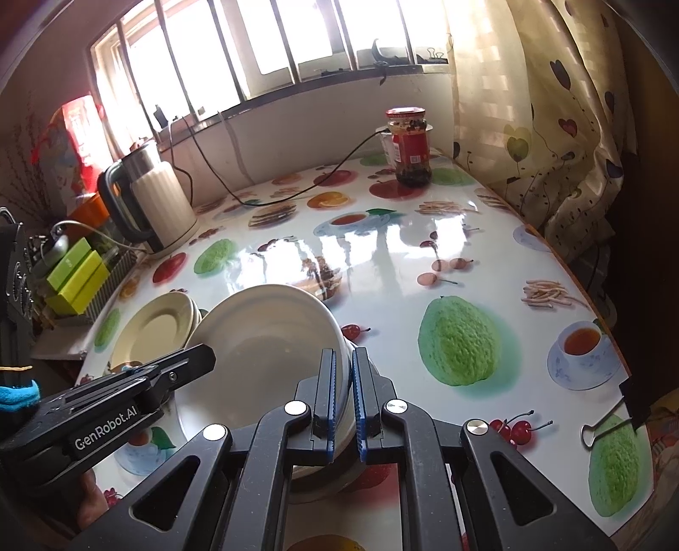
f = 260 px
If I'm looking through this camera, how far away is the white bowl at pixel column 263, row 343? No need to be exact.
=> 158 mm
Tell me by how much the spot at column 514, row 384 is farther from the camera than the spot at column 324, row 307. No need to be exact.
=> 26 mm
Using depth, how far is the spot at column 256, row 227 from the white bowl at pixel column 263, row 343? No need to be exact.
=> 327 mm
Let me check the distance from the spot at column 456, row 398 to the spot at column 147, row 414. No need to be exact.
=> 193 mm
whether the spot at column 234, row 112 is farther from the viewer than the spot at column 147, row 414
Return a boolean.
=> true
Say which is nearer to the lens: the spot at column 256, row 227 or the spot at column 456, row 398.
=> the spot at column 456, row 398
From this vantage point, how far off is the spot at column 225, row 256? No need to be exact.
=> 392 mm
